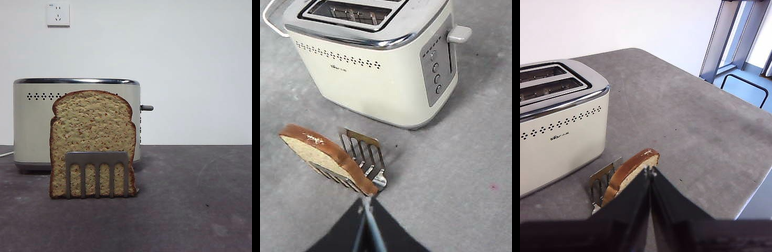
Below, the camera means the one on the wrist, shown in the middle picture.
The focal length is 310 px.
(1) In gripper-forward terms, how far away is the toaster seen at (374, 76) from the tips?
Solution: 13.2 inches
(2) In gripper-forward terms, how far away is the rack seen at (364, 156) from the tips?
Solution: 14.2 inches
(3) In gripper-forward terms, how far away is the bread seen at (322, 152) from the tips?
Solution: 9.1 inches
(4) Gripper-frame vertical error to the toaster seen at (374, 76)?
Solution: Up: 0.1 inches
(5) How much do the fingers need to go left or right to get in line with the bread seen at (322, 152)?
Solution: Left: 2.0 inches
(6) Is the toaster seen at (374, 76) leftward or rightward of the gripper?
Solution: Right
